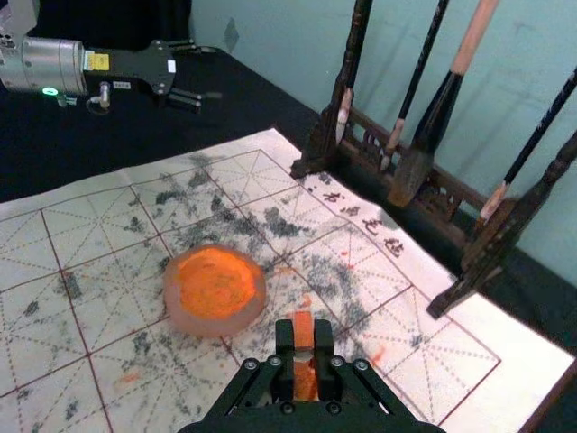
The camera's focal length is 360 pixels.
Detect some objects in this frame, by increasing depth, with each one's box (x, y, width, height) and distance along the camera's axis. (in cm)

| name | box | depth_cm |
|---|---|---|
| white calligraphy grid sheet | [0, 145, 501, 286] | 29.5 |
| orange paint dish | [164, 245, 102, 92] | 32.7 |
| calligraphy brush | [388, 0, 111, 207] | 34.2 |
| calligraphy brush | [335, 0, 37, 146] | 41.4 |

